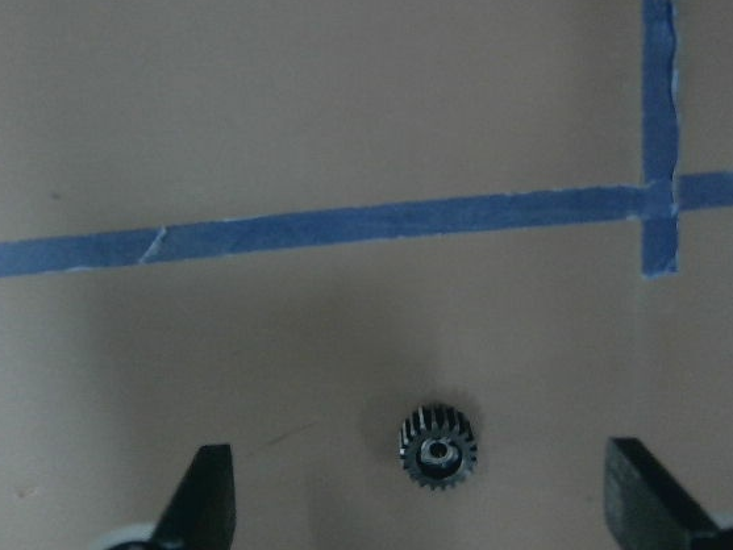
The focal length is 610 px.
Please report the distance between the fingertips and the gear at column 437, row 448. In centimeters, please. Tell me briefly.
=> Distance is 1.7 cm.
